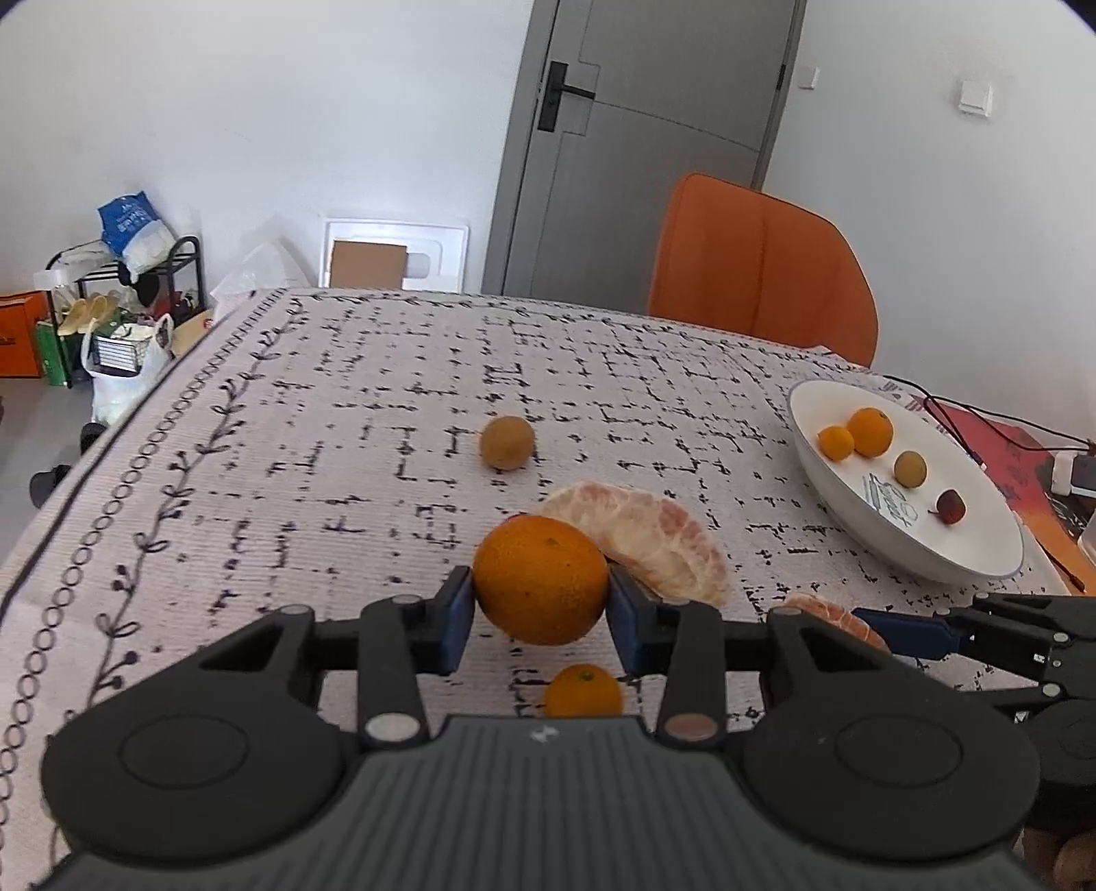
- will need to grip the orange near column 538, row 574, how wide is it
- 3.9 cm or so.
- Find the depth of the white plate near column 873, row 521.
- It's 22.0 cm away.
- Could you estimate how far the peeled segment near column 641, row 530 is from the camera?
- It's roughly 21.1 cm from the lens.
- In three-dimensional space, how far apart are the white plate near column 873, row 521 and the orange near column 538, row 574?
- Straight line: 19.2 cm.
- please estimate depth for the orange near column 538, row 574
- That's 13.1 cm.
